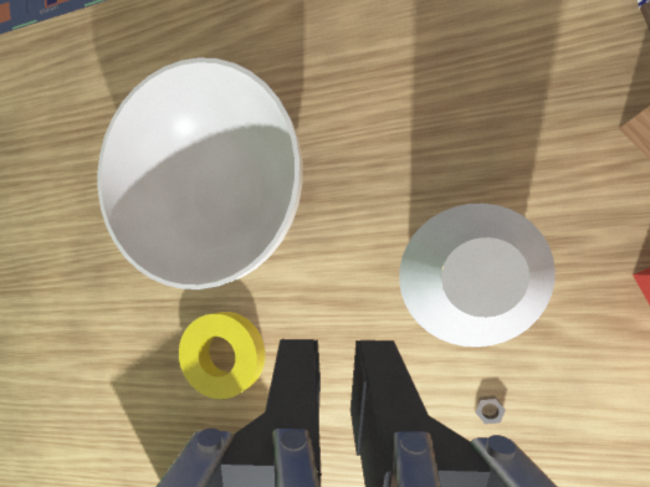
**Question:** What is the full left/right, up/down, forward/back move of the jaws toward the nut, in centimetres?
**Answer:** right: 12.0 / down: 13.6 / forward: 13.5

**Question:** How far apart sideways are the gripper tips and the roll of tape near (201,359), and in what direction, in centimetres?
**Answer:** left: 8.3

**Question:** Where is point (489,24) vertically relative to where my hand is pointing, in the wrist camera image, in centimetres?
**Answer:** up: 9.4

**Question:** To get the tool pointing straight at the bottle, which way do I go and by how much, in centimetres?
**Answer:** right: 5.7 / up: 0.3

